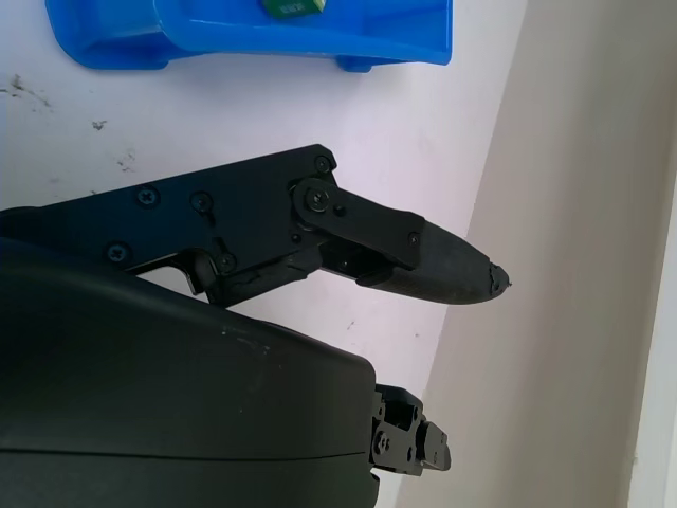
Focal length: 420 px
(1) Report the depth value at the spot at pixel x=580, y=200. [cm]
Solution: I'd estimate 52.1 cm.
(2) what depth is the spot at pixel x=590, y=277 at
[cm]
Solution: About 49.0 cm from the camera.
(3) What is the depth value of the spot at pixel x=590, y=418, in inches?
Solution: 17.7 in or so.
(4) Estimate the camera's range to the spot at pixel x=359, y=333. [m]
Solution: 0.357 m.
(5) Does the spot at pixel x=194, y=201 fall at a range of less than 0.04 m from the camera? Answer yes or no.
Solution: No.
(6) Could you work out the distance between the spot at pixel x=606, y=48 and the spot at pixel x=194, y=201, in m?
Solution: Approximately 0.675 m.
